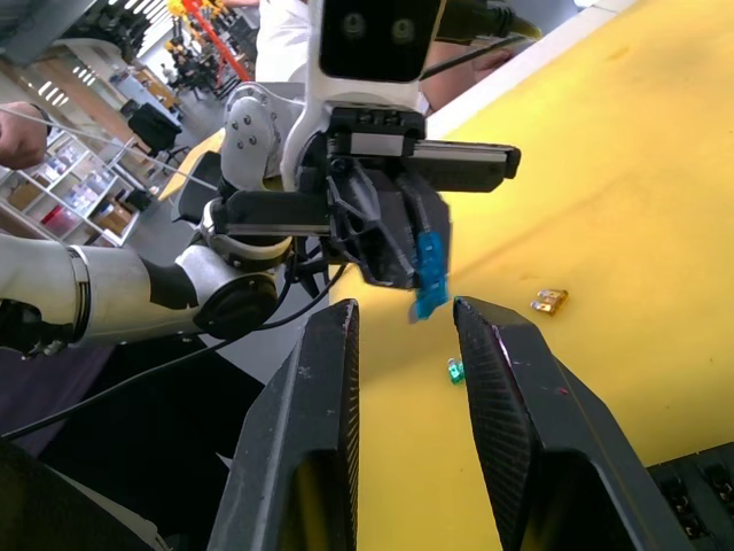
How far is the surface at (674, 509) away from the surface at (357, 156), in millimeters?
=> The segment joining the surface at (674, 509) and the surface at (357, 156) has a length of 183 mm.
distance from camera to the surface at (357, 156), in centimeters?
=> Measured from the camera, the surface at (357, 156) is 17.5 cm away.
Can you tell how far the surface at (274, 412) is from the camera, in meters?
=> The camera is separated from the surface at (274, 412) by 0.063 m.
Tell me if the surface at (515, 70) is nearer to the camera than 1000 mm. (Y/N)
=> Y
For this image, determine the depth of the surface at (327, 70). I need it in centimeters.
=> The surface at (327, 70) sits 17.5 cm from the camera.
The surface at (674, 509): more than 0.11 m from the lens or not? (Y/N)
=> Y
